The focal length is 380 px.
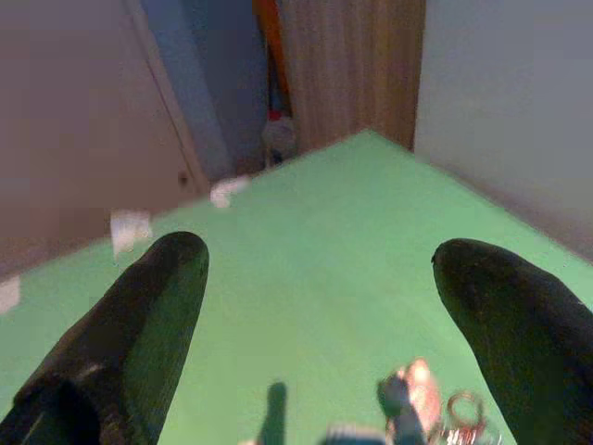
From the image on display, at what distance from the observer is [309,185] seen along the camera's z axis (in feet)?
1.65

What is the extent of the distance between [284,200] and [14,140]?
0.74 meters

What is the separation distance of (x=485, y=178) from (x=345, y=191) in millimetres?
168

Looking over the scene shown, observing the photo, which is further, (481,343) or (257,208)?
(257,208)

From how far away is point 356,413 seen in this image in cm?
28.1

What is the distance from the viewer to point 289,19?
0.84 meters

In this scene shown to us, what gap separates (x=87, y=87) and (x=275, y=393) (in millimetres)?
880

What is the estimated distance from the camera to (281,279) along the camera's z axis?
15.26 inches

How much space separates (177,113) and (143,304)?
3.425ft

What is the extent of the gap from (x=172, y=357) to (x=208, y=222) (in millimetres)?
408

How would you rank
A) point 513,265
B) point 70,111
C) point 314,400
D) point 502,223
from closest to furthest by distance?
point 513,265 < point 314,400 < point 502,223 < point 70,111

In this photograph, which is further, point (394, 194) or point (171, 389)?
point (394, 194)

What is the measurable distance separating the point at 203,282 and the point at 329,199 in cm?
38.0

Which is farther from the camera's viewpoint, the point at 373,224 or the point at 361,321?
the point at 373,224

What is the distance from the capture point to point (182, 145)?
3.496 feet

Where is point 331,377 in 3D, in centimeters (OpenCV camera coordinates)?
(2.6, 12.2, 30.4)

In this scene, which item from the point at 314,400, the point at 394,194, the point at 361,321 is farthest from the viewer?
the point at 394,194

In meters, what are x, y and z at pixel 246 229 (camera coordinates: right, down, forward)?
(-0.063, 0.003, 0.455)

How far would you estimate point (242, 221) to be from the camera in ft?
1.53

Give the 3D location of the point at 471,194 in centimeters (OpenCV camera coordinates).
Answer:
(20.4, -4.0, 44.2)

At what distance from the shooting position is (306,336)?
0.33 metres

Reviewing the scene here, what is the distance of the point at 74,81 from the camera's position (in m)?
0.86

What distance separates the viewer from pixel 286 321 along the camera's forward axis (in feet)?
1.15
